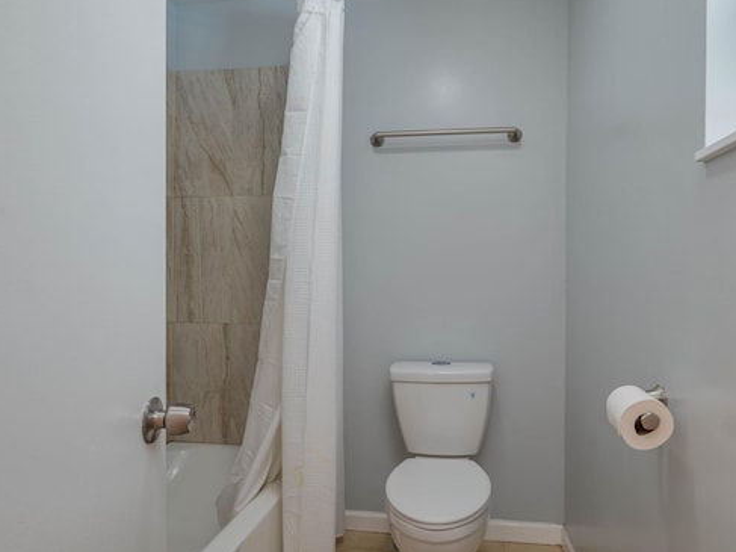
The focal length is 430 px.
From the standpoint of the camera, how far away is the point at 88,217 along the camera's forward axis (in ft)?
1.86

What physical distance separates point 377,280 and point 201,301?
30.4 inches

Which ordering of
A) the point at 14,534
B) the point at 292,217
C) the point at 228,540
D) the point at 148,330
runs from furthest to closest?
1. the point at 292,217
2. the point at 228,540
3. the point at 148,330
4. the point at 14,534

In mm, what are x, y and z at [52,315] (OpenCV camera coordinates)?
(-354, 45, 519)

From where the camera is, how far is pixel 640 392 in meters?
0.80

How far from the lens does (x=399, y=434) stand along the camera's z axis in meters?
1.85

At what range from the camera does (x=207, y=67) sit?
81.1 inches

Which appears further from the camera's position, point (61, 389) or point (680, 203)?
point (680, 203)

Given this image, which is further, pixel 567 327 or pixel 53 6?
pixel 567 327

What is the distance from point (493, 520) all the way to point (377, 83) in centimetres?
196

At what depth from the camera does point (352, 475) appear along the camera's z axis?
1900 millimetres

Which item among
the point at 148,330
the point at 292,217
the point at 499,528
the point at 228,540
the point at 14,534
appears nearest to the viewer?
the point at 14,534

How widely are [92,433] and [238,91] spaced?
1704mm

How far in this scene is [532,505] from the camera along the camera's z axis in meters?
1.76

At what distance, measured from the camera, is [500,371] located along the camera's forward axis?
5.85ft

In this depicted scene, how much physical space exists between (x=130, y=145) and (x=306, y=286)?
2.77ft

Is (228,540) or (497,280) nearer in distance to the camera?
(228,540)

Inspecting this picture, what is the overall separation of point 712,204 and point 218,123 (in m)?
1.84

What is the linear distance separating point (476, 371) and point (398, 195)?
2.66 ft

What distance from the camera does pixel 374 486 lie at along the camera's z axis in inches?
73.9

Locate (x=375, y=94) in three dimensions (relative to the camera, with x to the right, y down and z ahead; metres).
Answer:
(0.04, -0.79, 1.91)

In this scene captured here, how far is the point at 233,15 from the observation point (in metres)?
2.04

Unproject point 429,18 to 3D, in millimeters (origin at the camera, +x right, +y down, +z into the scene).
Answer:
(274, -1104, 1868)
